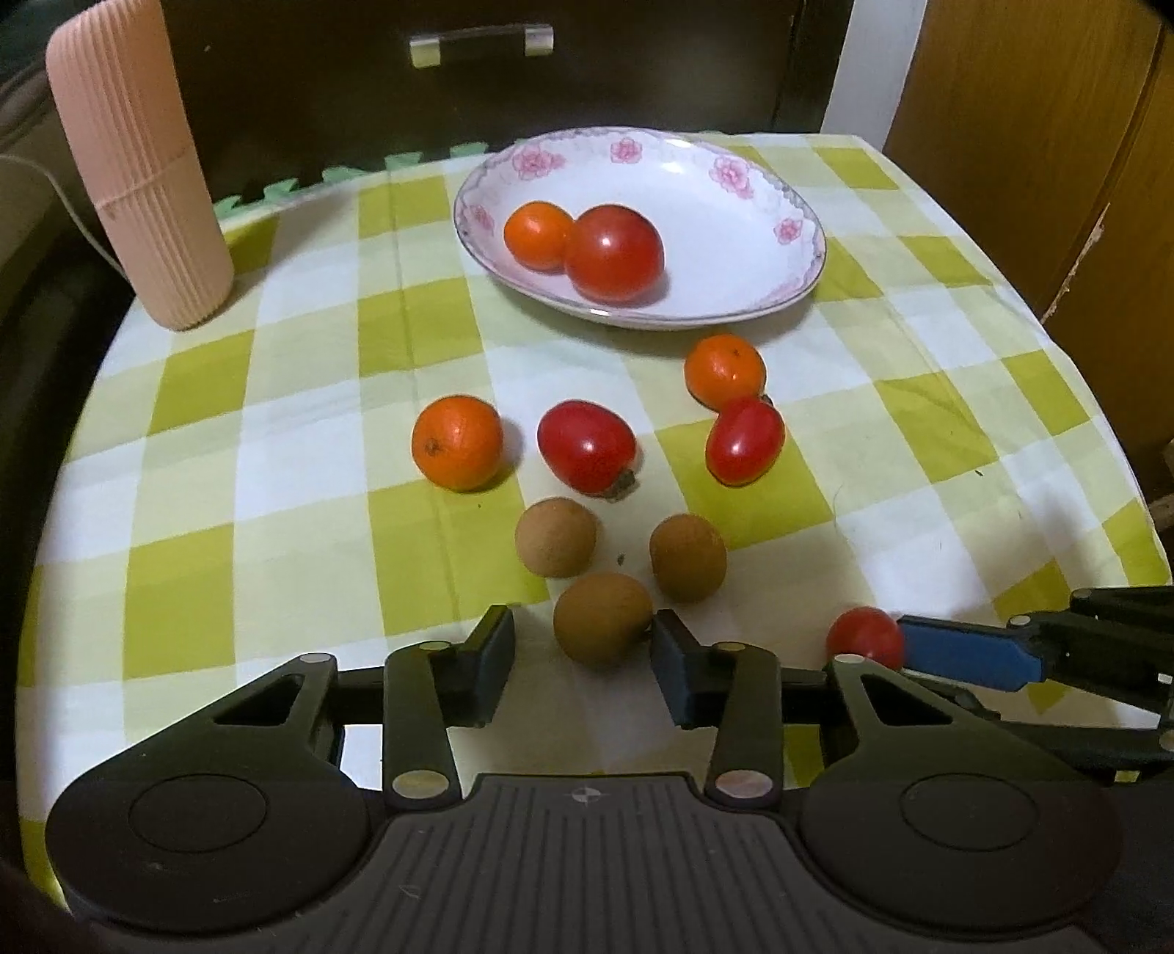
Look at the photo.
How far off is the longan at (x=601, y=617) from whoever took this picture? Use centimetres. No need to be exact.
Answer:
15
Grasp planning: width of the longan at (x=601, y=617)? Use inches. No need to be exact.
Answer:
1
